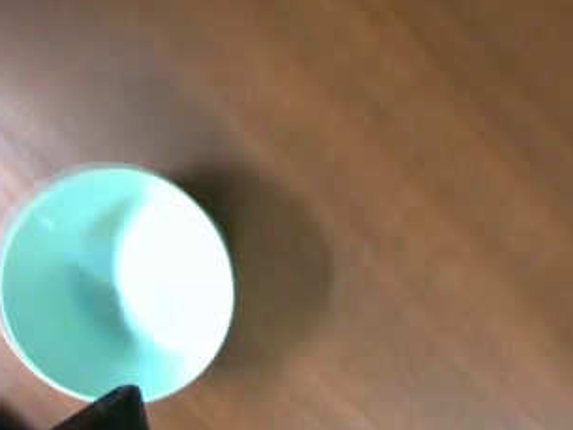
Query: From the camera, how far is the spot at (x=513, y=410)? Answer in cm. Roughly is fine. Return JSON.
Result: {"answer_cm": 34}
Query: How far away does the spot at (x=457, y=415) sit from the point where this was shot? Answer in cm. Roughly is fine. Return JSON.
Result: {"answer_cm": 35}
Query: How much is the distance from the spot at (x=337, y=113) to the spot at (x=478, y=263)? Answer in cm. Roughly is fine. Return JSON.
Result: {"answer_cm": 12}
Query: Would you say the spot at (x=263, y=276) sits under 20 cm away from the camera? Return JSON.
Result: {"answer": false}
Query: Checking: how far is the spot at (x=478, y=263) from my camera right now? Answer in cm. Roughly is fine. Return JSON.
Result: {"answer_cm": 34}
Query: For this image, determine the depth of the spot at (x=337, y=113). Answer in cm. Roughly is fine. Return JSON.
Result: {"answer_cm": 34}
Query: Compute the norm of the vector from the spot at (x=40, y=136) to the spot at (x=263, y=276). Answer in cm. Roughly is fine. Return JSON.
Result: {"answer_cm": 15}
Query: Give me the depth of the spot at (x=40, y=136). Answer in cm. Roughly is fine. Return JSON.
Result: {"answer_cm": 37}
